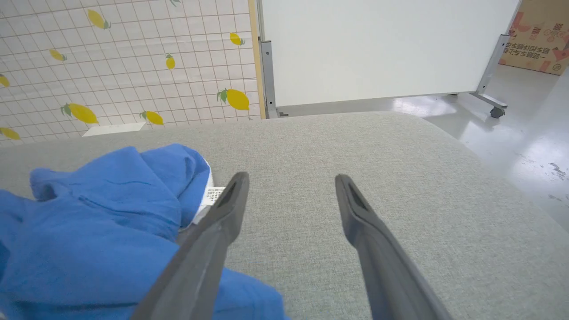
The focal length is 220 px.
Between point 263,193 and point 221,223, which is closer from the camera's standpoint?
point 221,223

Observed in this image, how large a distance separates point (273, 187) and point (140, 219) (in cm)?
12.7

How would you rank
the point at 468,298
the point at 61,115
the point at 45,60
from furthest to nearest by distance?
the point at 61,115
the point at 45,60
the point at 468,298

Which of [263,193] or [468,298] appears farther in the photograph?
[263,193]

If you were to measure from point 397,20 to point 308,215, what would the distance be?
1.042 metres

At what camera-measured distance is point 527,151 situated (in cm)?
87.4

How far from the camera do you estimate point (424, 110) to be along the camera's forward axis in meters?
1.158

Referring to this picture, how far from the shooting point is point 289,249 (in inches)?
7.30

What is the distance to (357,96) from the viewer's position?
3.581 feet

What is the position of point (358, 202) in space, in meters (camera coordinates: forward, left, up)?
(0.088, -0.030, -0.017)

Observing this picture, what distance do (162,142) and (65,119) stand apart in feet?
2.678

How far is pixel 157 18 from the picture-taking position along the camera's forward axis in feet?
2.168

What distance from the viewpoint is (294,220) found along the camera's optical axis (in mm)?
209

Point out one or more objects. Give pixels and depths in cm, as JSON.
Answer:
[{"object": "garment", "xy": [97, 214], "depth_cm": 14.7}, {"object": "lemon-patterned wall", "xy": [125, 57], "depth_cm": 71.2}]

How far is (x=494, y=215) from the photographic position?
0.215 m

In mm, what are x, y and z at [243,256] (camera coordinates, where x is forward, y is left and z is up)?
(182, 34, -81)

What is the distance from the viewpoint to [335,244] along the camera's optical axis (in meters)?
0.188

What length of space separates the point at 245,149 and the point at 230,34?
22.75 inches
